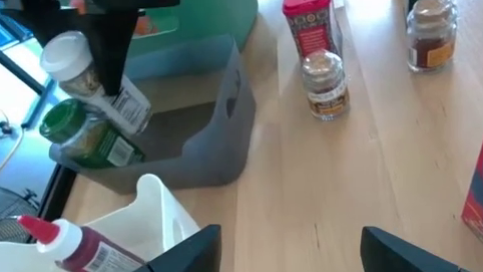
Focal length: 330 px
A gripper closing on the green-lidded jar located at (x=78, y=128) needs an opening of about 5.0 cm.
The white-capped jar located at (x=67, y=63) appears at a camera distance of 26.7 cm.
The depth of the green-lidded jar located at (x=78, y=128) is 30.2 cm.
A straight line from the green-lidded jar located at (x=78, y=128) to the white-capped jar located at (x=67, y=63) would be 6.1 cm long.
